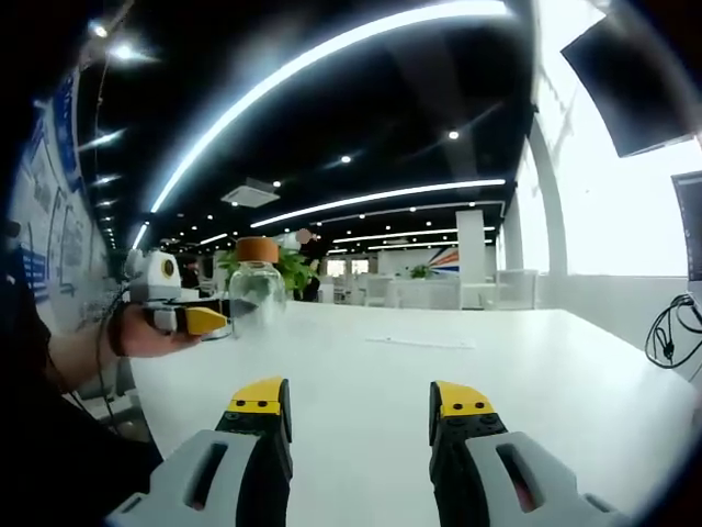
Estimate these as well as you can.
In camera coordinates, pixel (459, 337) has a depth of 60.2 cm.
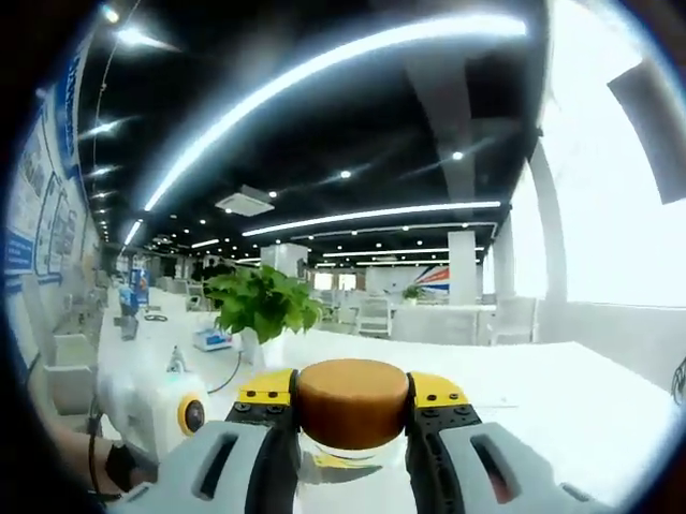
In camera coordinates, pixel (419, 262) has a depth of 499.4 cm.
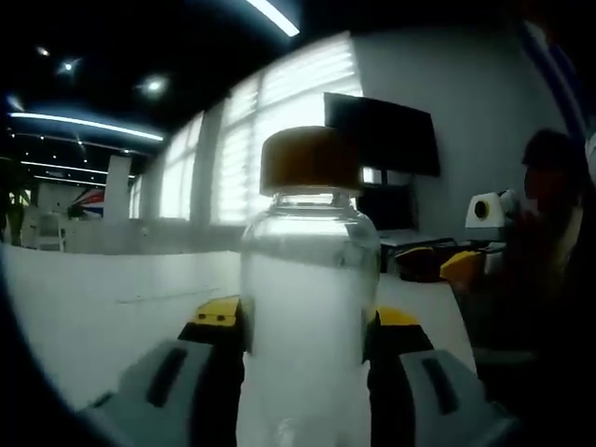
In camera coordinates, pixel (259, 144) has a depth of 182.2 cm.
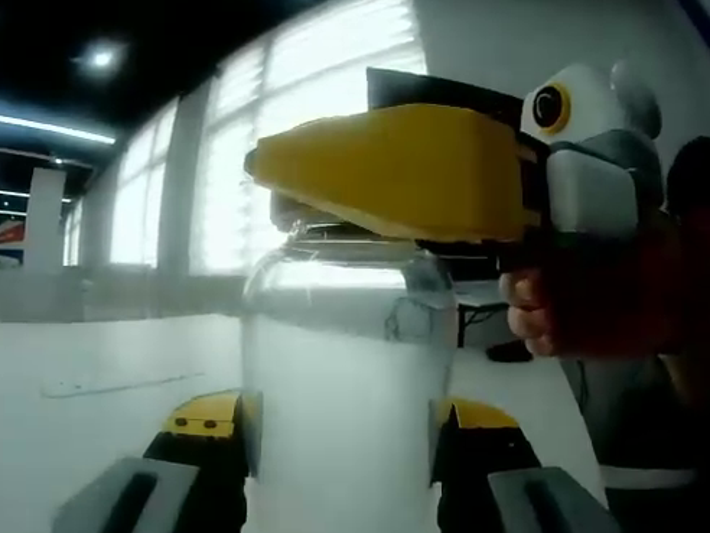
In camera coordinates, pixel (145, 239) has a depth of 240.6 cm.
